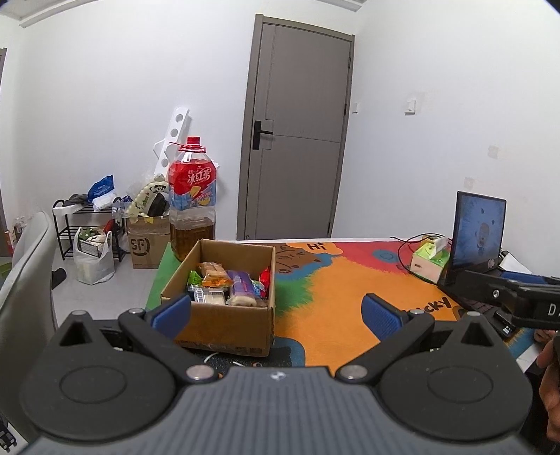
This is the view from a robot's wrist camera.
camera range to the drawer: Not visible.
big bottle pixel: (192, 196)
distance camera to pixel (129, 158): 176.7 centimetres.
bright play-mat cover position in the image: (336, 280)
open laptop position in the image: (478, 238)
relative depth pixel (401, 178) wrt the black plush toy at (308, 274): Black plush toy not found.
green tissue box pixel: (429, 261)
